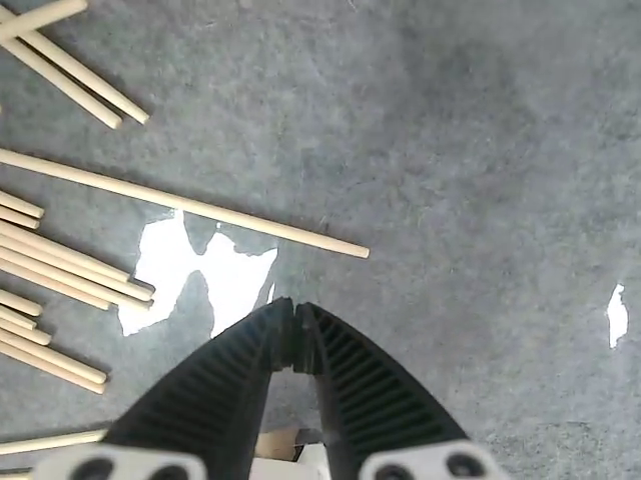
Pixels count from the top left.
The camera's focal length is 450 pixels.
How far is the point at [526, 203] from where the picture was taken, in inches? -> I'd estimate 8.0 in.
Has the single chopstick at [179, 206] got more than 20 in of space between it and the camera? True or false? -> false
Please tell me the depth of the point at [254, 203] as seen from the camera. (in inches) -> Roughly 8.0 in.
Estimate the true distance between the point at [254, 203] and the single chopstick at [179, 206]. (in inches) -> Best guess: 1.3 in.
Along the viewing direction, how far away is the point at [359, 452], in inches? -> About 3.1 in from the camera.
I need to know: is the point at [580, 191] over 3 in from the camera? True or false? -> true
Say the depth of the point at [512, 294]. (in inches) -> 8.6 in, roughly.
